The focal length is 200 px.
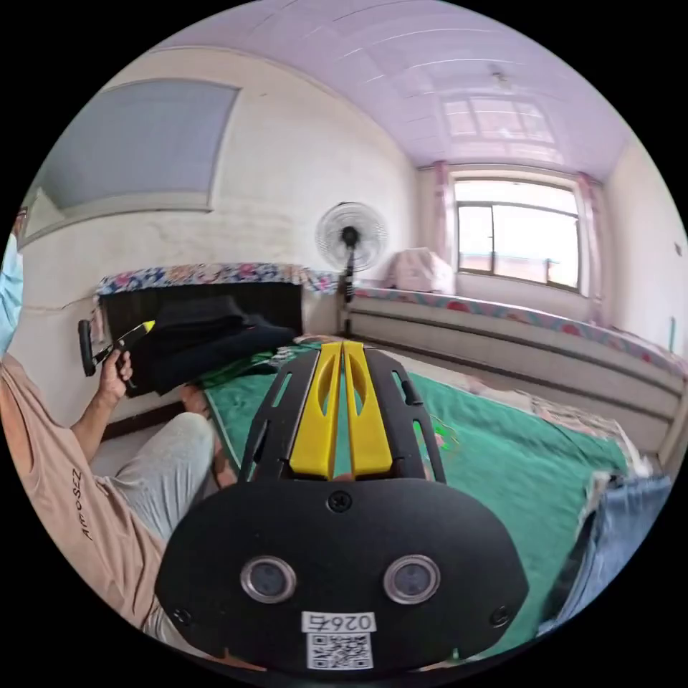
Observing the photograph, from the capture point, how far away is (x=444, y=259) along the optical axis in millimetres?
3048

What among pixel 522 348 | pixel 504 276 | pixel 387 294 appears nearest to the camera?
pixel 522 348

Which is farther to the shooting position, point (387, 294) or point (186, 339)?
point (387, 294)

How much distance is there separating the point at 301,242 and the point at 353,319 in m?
0.916

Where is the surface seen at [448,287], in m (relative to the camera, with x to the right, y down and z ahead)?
(1.608, -0.954, 2.856)

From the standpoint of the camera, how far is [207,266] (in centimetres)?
112.7

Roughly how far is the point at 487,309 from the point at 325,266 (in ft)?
5.016

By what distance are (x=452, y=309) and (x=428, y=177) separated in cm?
323.7

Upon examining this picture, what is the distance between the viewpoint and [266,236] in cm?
147.4

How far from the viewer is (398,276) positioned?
2739 millimetres

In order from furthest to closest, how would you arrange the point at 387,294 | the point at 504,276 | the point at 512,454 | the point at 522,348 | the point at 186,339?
the point at 504,276, the point at 387,294, the point at 522,348, the point at 186,339, the point at 512,454

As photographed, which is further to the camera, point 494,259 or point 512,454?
point 494,259

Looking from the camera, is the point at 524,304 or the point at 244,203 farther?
the point at 524,304

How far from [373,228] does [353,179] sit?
1290 millimetres

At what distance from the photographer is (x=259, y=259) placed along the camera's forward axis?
1478 millimetres

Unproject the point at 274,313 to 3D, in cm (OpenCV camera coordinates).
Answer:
(-57.9, -28.2, 155.5)

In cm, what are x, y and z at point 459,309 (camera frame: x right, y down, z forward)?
(88.7, -30.2, 142.5)

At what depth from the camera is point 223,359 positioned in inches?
30.83

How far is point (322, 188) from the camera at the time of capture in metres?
1.710

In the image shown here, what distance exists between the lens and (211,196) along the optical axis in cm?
106.8

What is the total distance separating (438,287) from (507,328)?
154.2 cm

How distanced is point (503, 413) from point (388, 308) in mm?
1364

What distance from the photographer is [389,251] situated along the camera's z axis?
2.684 metres
